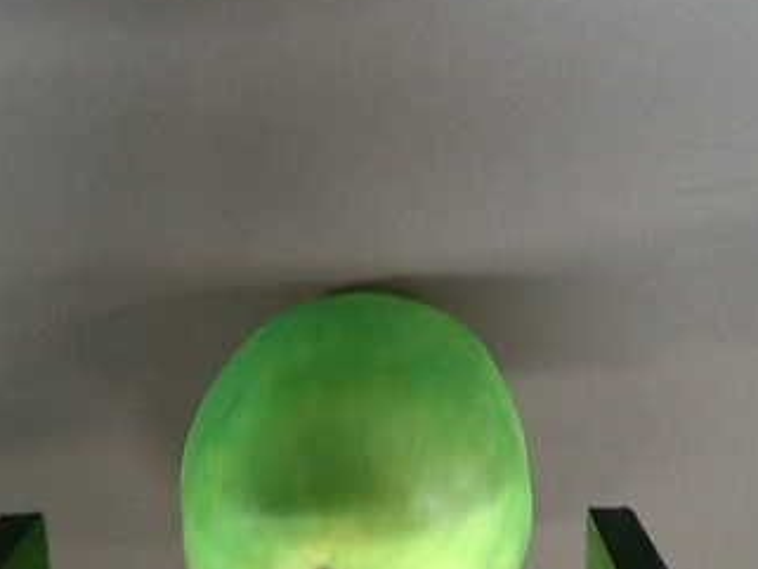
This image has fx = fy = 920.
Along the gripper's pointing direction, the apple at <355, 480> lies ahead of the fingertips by 0.8 in.
